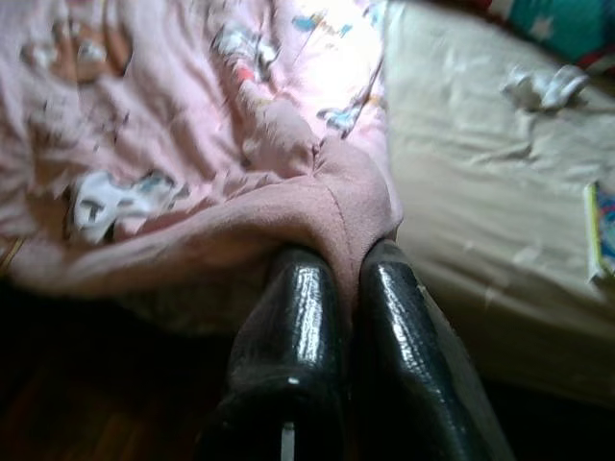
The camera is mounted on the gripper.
How far does the camera sit from pixel (578, 248)? A rough figure will do. around 22 inches
Between pixel (526, 167) and pixel (553, 247), which is at greater depth? pixel (526, 167)
farther from camera: pixel (360, 271) or pixel (552, 223)? pixel (552, 223)
